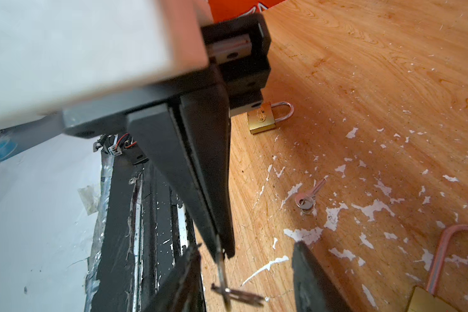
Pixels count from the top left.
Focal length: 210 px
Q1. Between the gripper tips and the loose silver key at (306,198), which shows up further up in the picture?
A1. the loose silver key at (306,198)

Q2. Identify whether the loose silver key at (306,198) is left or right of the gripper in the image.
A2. right

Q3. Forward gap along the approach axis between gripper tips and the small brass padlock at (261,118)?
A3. approximately 9 in

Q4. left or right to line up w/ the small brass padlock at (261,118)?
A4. right

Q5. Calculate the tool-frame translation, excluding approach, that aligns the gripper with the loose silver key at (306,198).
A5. right by 3 in, then down by 3 in

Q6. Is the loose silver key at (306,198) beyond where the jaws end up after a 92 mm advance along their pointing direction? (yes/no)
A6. yes

